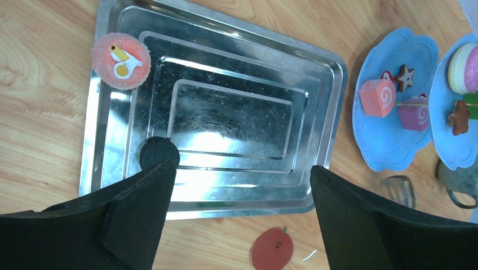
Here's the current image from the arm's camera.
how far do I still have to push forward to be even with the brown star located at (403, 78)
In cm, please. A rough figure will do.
The brown star located at (403, 78) is 29cm ahead.
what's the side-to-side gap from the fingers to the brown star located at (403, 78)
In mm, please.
Maybe 290mm to the right.
